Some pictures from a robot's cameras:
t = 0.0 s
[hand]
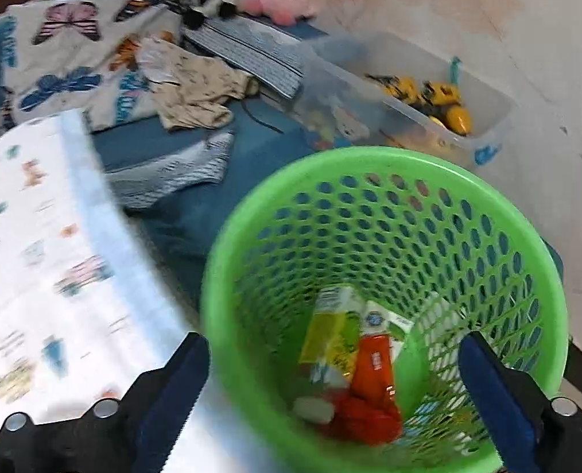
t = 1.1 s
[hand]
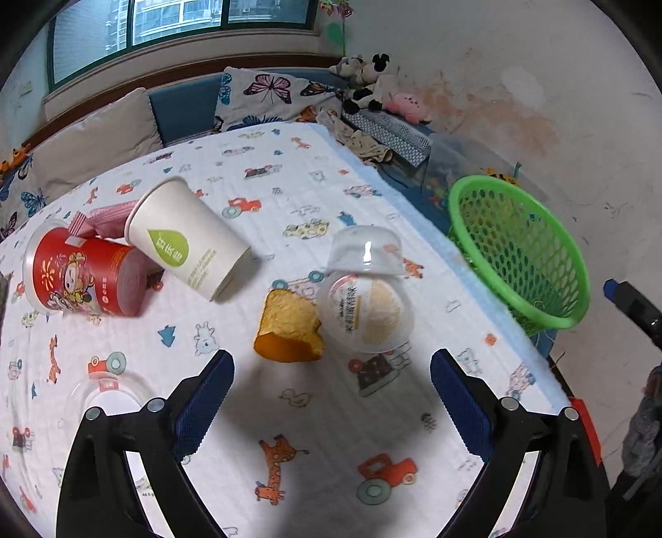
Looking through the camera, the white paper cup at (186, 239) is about 14.6 centimeters away.
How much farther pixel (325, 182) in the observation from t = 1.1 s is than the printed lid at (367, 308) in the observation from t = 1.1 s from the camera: 13.5 centimeters.
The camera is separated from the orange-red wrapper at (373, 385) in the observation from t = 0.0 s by 35.6 centimeters.
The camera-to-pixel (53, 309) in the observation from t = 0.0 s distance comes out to 22.3 centimeters.
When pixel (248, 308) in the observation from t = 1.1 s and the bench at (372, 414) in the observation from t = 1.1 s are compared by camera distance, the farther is pixel (248, 308) in the observation from t = 1.1 s.
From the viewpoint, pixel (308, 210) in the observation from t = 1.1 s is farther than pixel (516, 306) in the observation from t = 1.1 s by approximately 6.7 centimeters.
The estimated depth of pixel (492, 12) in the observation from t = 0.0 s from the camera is 57.0 centimeters.
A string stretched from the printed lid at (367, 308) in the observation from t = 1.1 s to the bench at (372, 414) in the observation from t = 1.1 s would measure 7.6 centimeters.
